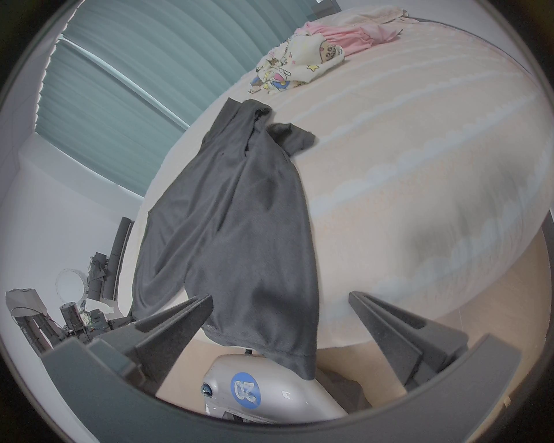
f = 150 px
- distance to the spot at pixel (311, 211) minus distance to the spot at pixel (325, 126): -31mm
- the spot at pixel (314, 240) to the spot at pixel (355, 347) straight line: 85mm
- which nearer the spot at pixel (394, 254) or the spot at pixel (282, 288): the spot at pixel (394, 254)
